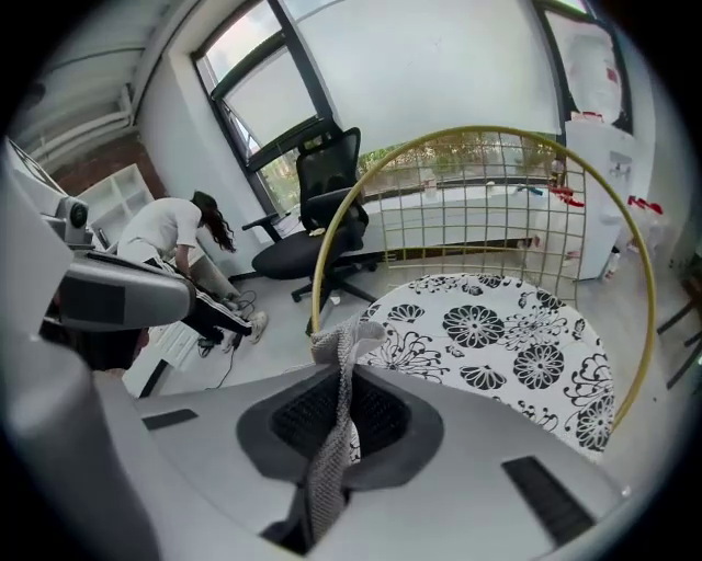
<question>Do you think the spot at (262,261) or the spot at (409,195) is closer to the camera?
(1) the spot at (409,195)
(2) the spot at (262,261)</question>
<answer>(2) the spot at (262,261)</answer>
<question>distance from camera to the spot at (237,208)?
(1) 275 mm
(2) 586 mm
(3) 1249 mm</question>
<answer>(3) 1249 mm</answer>
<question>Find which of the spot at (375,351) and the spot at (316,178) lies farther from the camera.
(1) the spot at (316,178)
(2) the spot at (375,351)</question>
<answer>(1) the spot at (316,178)</answer>
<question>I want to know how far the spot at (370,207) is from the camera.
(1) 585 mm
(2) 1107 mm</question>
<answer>(2) 1107 mm</answer>
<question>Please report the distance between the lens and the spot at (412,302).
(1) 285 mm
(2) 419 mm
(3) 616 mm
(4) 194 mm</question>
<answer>(1) 285 mm</answer>
